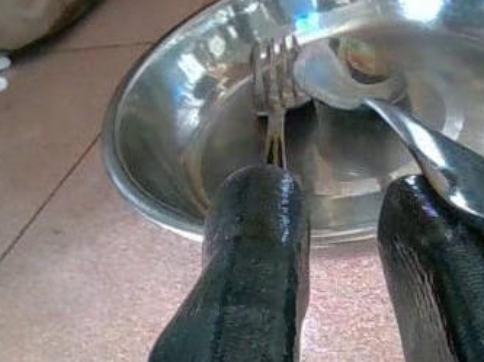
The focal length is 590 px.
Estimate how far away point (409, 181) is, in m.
0.093
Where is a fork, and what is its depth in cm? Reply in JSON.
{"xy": [278, 93], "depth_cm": 22.1}
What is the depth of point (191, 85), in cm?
22.3
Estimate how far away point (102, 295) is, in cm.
18.3
